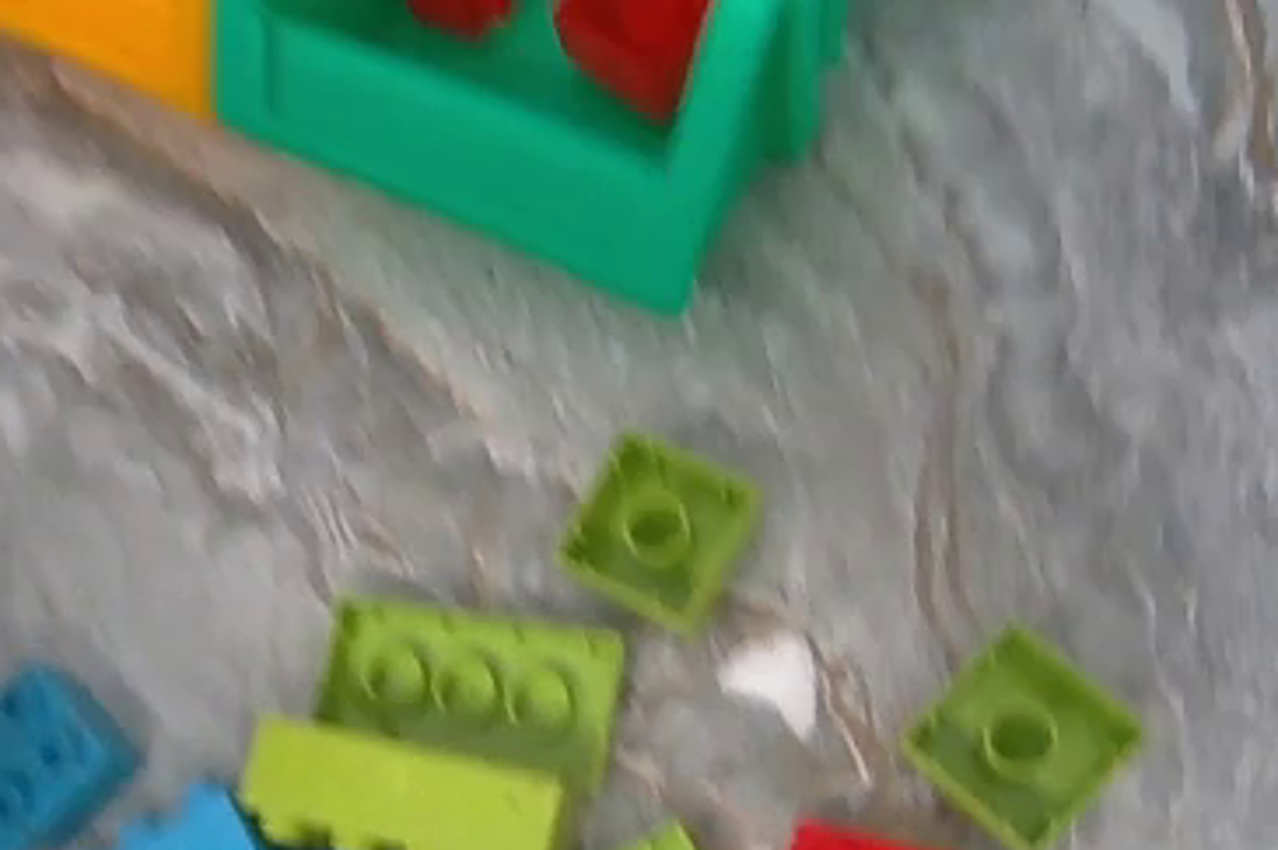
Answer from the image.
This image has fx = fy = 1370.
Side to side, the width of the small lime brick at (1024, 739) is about 0.032 m.
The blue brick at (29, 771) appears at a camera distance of 0.301 m.
